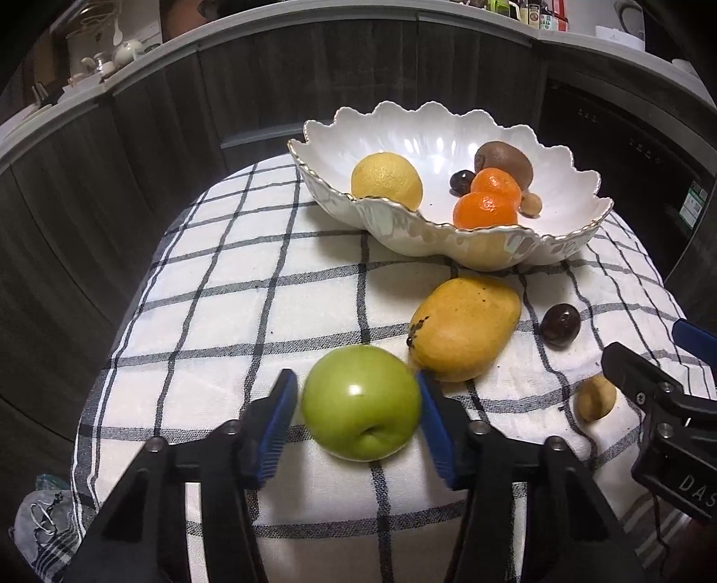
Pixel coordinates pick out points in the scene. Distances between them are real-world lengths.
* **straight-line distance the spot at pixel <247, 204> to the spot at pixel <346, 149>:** 12 cm
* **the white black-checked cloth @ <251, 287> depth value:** 18 cm
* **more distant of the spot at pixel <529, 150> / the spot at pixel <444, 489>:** the spot at pixel <529, 150>
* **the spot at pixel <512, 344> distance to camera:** 15 cm
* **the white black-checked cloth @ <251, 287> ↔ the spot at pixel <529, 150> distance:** 33 cm
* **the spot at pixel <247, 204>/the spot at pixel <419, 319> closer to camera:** the spot at pixel <419, 319>
